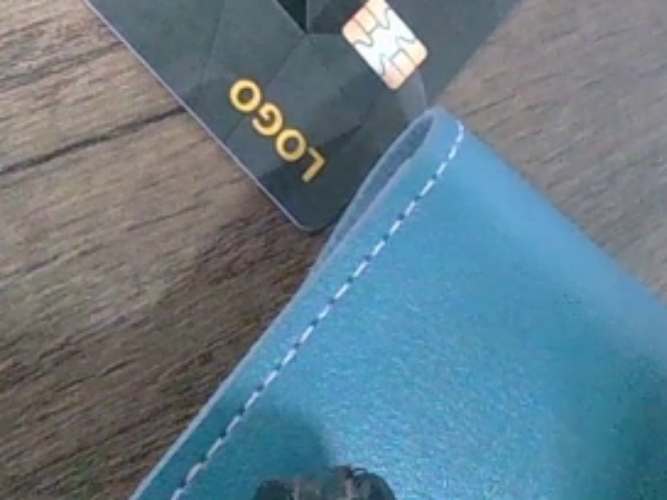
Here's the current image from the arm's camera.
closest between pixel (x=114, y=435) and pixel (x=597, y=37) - pixel (x=114, y=435)
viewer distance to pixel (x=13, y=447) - 10.3 cm
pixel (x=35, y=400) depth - 10.4 cm
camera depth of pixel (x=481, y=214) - 11.0 cm
